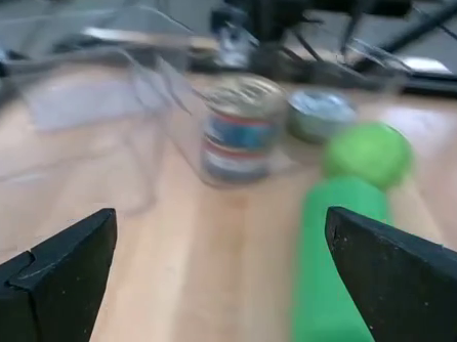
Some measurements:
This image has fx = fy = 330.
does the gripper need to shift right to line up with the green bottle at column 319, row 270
yep
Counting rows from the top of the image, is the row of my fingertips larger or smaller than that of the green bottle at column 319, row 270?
smaller
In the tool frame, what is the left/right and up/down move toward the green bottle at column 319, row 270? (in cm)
7.3 cm right, then 8.6 cm down
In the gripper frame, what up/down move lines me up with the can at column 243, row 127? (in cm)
2.6 cm down
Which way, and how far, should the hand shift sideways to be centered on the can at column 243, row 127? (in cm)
3.9 cm right
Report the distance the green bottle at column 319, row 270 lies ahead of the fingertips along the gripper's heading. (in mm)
83 mm
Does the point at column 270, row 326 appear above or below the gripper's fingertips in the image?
below
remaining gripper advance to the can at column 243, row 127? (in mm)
224 mm
